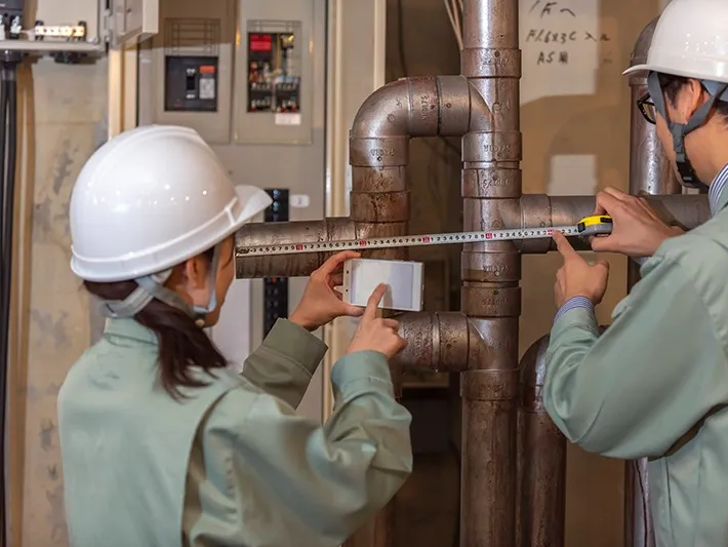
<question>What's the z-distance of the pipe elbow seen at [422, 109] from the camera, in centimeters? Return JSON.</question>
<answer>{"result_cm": 269}</answer>
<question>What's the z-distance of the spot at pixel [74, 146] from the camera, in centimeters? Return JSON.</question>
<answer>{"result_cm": 309}</answer>
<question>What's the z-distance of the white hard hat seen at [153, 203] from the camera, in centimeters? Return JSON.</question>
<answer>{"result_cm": 210}</answer>
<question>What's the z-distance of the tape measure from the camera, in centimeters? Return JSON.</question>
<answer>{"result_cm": 265}</answer>
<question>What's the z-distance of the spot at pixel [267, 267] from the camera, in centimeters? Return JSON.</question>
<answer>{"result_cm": 272}</answer>
